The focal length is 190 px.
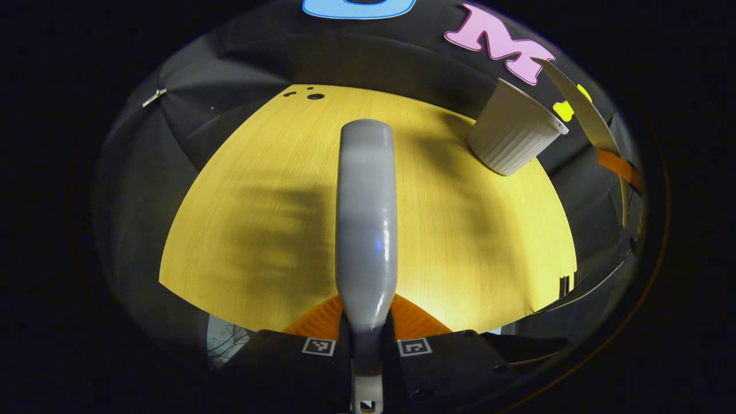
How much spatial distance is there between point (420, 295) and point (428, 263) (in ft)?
0.17

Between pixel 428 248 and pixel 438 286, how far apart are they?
66 millimetres

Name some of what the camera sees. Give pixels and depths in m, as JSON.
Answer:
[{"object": "desk", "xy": [241, 230], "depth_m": 0.218}, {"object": "small broom", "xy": [367, 218], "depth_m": 0.111}]

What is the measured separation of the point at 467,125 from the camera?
0.49 meters

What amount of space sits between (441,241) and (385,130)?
206mm

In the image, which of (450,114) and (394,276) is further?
(450,114)

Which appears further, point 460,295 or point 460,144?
point 460,144

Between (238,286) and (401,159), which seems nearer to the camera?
(238,286)

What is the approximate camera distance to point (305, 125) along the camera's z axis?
35.5 cm

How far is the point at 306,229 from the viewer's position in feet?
0.78

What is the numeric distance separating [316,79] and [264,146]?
1.349 feet

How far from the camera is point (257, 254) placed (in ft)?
0.68

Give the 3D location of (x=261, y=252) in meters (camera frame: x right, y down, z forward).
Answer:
(-0.140, 0.064, 0.210)

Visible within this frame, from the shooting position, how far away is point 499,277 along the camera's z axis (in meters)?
0.24

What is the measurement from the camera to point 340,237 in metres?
0.11

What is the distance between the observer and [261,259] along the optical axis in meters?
0.20

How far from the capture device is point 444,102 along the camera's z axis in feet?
1.66

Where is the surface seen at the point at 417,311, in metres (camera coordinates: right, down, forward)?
(0.034, 0.076, 0.101)
